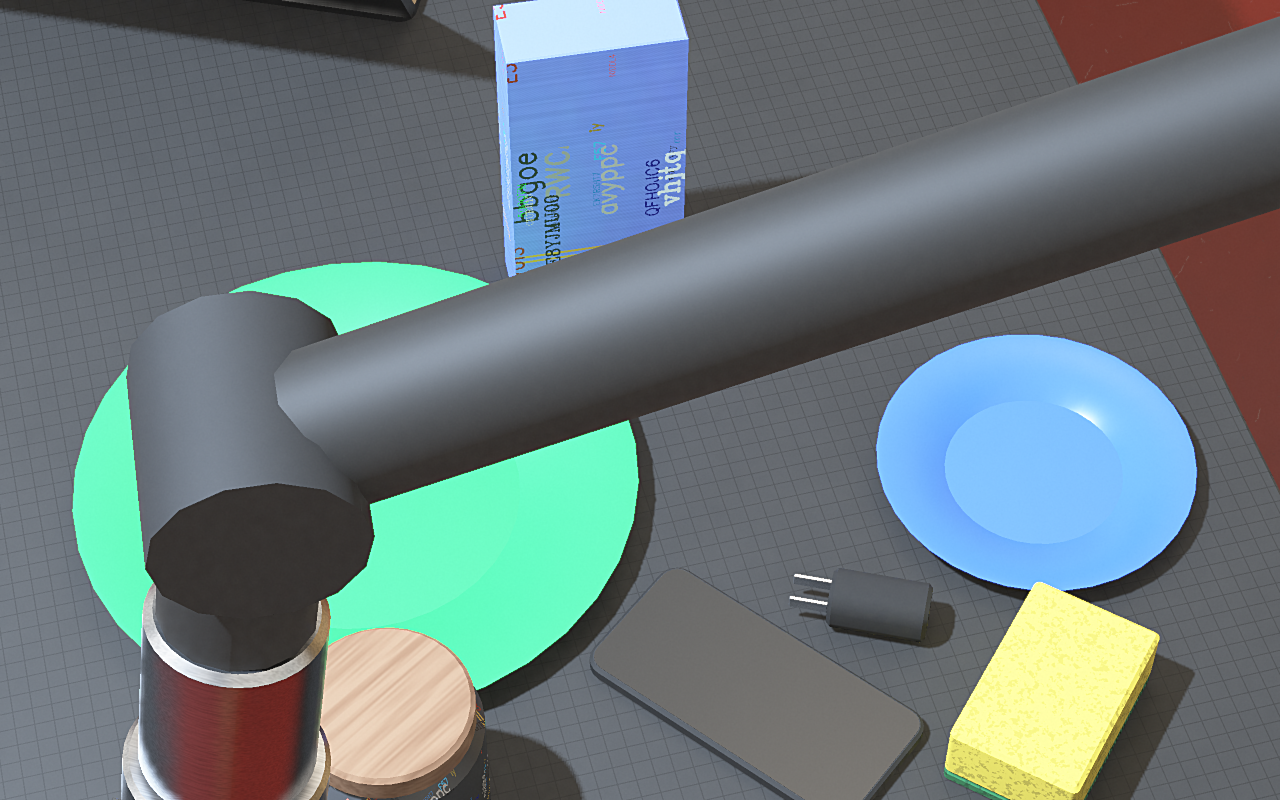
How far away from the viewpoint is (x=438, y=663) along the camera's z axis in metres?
1.213

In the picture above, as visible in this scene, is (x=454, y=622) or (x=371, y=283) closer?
(x=454, y=622)

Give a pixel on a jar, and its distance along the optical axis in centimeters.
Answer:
[402, 720], 119.6 centimeters

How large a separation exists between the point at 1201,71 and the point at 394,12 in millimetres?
849

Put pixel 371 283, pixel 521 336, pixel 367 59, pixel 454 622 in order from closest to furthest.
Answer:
pixel 521 336, pixel 454 622, pixel 371 283, pixel 367 59

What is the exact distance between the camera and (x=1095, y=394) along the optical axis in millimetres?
1417

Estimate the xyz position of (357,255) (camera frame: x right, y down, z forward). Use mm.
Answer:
(-145, -74, 1483)

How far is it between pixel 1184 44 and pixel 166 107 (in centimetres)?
156.0

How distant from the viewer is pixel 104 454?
1.384 metres

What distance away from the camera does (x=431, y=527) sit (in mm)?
1373

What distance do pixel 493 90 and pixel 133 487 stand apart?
319mm

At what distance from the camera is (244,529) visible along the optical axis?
2.710 feet

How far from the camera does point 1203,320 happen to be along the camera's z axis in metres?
2.654

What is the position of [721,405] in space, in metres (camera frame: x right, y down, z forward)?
(0.040, 0.003, 1.424)

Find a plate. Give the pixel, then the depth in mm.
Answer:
[1036, 462], 1399 mm

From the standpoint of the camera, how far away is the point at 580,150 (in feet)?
4.491

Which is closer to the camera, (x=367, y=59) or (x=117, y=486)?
(x=117, y=486)

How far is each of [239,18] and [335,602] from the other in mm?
396

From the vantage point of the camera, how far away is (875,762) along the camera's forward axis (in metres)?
1.290
